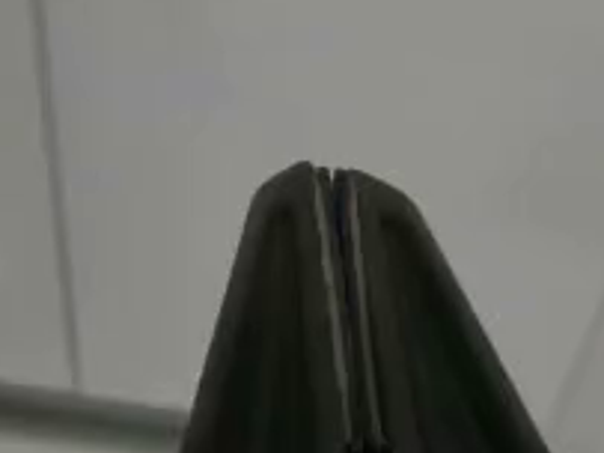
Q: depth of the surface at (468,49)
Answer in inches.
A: Approximately 22.9 in.
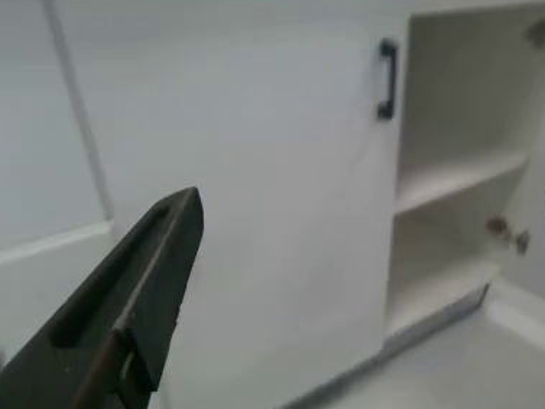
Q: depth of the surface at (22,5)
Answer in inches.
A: Approximately 15.8 in.
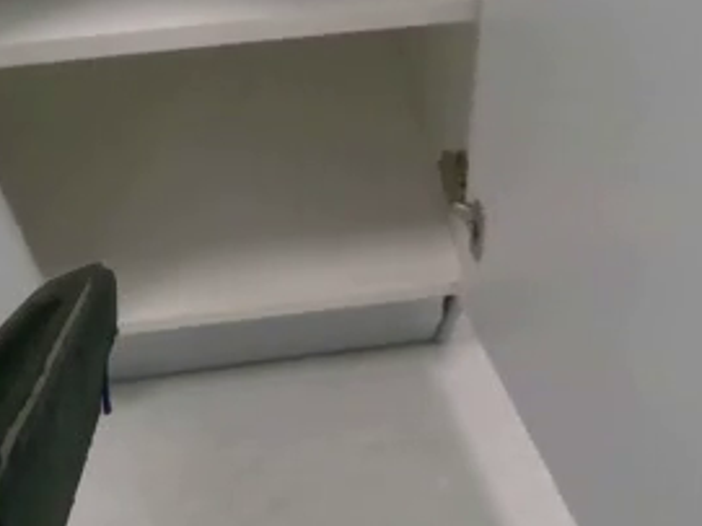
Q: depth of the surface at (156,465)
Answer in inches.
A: Approximately 30.3 in.
